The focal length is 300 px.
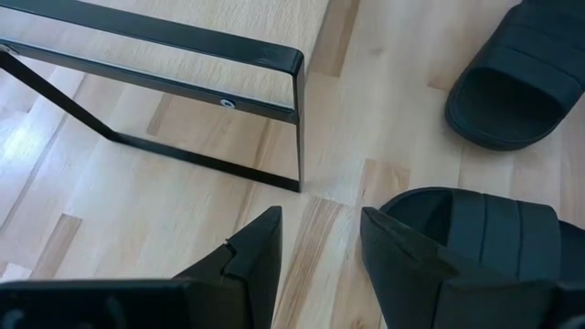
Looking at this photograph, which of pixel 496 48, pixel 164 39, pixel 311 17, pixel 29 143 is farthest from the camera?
pixel 29 143

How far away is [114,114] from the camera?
31.2 cm

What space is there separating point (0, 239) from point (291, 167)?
0.928 ft

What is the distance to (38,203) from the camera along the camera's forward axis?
11.30 inches

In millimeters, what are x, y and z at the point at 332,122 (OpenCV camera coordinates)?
(38, -45, 299)

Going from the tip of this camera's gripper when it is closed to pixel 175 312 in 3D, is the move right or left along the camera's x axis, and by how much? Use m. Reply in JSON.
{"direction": "left", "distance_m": 0.025}

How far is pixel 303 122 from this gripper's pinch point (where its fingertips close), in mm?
64

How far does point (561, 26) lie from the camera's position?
25.8cm

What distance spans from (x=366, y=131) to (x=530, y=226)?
0.15m

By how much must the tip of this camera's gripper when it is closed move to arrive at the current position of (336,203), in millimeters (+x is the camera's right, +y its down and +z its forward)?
(29, 15, 167)

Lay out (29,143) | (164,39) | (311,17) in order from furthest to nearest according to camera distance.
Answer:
(29,143)
(311,17)
(164,39)

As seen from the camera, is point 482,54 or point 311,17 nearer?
point 311,17

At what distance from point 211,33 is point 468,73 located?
258 millimetres

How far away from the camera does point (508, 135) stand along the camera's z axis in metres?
0.26

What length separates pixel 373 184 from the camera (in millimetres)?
280

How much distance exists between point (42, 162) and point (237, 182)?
205 mm

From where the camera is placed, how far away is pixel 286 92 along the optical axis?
0.14 meters

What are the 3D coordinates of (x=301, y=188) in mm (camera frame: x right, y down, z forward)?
(6, 20, 274)

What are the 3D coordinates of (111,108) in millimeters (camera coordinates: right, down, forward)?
(-196, -63, 314)

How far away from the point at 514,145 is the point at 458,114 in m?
0.06

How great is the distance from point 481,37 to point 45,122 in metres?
0.48

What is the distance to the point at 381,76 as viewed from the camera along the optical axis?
1.027ft

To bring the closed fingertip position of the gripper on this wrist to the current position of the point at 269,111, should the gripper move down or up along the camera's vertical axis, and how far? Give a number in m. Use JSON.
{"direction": "up", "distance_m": 0.045}

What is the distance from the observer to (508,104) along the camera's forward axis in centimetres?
26.3

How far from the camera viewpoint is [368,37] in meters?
0.33

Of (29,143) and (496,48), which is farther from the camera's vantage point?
(29,143)
